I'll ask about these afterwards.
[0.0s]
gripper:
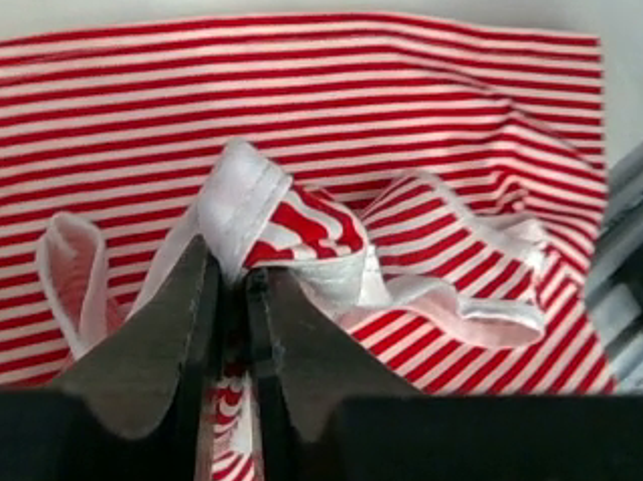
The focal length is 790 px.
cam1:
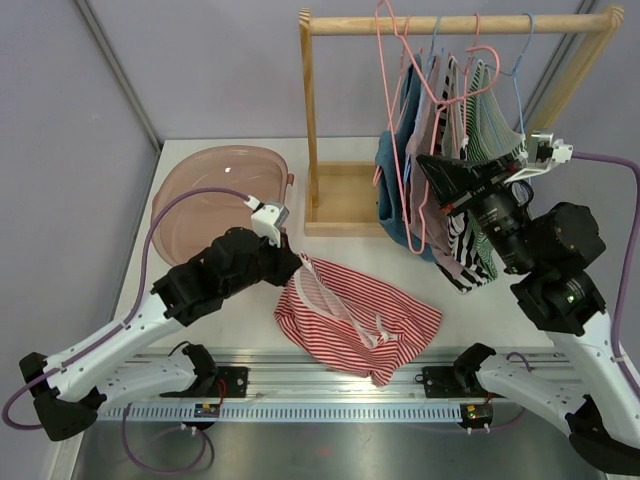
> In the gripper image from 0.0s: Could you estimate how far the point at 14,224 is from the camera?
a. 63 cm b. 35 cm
b
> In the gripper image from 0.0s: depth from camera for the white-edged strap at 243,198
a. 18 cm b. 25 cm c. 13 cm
c
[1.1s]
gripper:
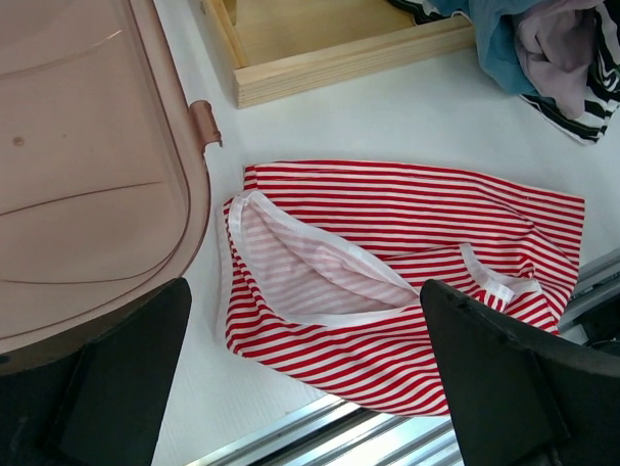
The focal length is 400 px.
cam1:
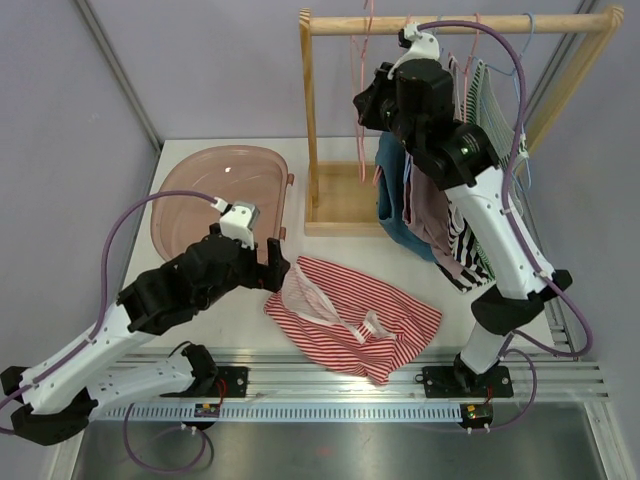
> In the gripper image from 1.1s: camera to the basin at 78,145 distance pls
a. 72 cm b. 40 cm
b
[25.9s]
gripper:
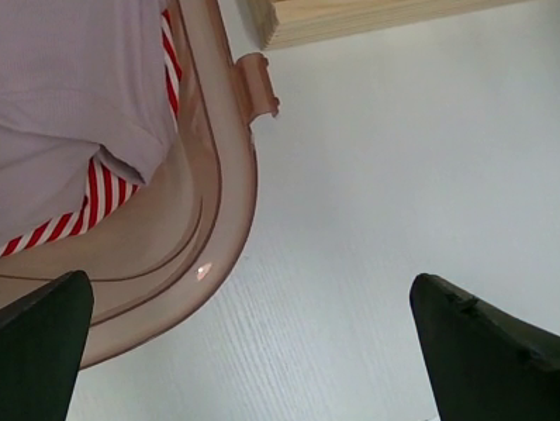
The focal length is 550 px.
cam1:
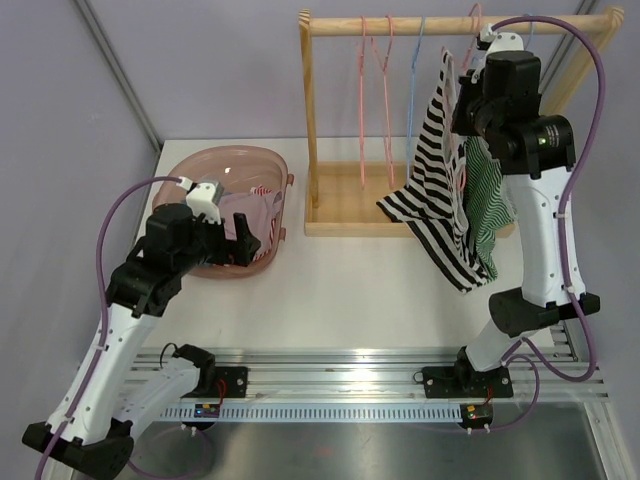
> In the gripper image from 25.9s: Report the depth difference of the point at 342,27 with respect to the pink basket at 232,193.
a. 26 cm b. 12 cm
b
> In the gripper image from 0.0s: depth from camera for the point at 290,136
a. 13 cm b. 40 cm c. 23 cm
b
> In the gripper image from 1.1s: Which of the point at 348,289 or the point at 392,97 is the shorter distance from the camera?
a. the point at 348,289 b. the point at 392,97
a
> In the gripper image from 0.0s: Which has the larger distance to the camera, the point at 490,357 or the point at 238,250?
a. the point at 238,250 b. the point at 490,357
b
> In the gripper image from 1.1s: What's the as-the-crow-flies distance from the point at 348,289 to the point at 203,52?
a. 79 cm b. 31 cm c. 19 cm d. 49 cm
b
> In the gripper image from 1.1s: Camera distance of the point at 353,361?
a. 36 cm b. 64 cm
a
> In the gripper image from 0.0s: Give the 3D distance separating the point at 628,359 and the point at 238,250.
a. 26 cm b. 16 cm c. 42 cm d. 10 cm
c
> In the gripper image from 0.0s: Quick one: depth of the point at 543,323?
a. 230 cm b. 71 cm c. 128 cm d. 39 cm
d
